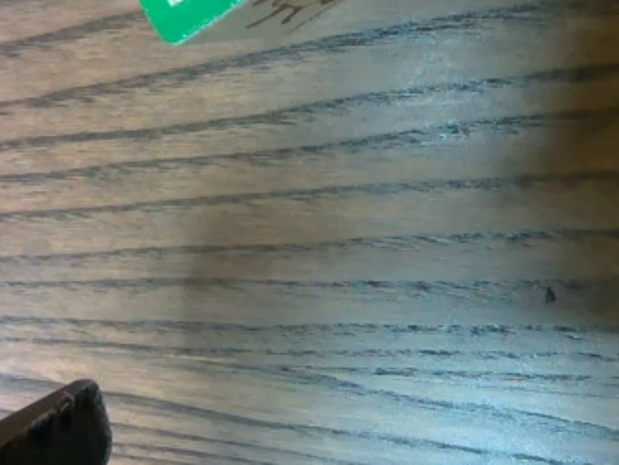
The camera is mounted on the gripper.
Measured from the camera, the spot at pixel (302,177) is 0.10 metres away.
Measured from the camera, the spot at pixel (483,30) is 0.08 metres away.
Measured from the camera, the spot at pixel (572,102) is 0.08 metres away.
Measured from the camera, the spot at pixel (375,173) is 0.10 metres away.
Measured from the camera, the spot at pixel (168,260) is 0.12 metres away.
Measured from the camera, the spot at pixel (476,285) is 0.10 metres away.
